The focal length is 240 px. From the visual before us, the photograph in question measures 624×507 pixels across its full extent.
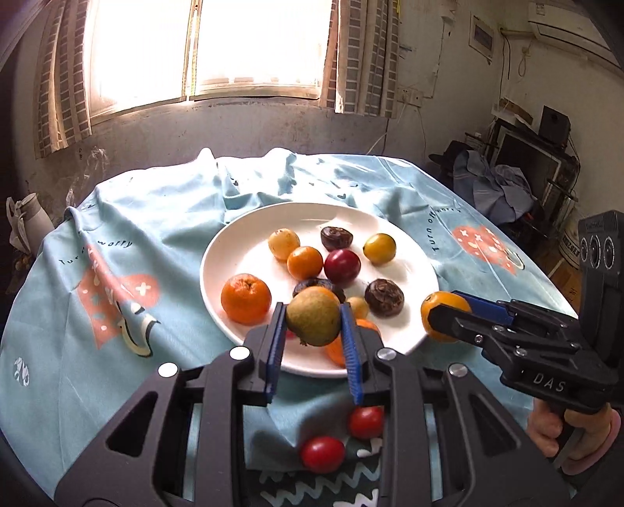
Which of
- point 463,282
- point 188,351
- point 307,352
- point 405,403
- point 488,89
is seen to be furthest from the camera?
point 488,89

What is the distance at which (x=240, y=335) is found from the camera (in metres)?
0.176

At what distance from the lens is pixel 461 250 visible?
1.079 ft

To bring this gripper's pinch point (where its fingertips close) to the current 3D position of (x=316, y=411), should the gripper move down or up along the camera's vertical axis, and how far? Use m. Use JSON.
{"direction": "down", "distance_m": 0.078}

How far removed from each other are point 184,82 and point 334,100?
1.949 ft

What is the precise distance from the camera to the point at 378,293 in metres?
0.227

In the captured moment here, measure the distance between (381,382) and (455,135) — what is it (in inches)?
60.18

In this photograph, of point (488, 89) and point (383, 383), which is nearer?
point (383, 383)

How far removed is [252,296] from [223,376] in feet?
0.422

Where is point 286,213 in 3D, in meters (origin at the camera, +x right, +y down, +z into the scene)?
(-0.035, -0.047, 0.334)

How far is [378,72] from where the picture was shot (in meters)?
0.735

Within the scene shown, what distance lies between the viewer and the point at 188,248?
262mm

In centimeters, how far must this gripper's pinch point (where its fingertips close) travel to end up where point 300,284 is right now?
9.9

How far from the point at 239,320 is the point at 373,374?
146 mm

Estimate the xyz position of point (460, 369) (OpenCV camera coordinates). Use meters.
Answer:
(0.051, 0.042, 0.062)

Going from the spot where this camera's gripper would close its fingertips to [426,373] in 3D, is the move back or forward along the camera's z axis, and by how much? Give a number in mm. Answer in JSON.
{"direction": "back", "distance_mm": 60}

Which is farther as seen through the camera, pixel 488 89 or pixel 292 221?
pixel 488 89

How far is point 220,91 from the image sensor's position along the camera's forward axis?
0.741 m

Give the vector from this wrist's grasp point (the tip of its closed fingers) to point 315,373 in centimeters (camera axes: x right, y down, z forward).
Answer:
(0.3, 5.3, 2.0)

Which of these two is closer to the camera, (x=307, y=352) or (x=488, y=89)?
(x=307, y=352)

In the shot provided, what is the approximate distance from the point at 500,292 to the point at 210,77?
108.5cm

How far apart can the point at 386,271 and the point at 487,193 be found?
91.1 centimetres

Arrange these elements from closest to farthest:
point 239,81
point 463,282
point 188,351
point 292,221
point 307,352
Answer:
point 188,351 < point 307,352 < point 463,282 < point 292,221 < point 239,81

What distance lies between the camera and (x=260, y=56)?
2.360 feet

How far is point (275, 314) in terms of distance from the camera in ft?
0.350

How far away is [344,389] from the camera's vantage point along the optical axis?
152mm

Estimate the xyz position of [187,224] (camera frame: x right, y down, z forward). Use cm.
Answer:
(-16.4, -3.0, 28.4)
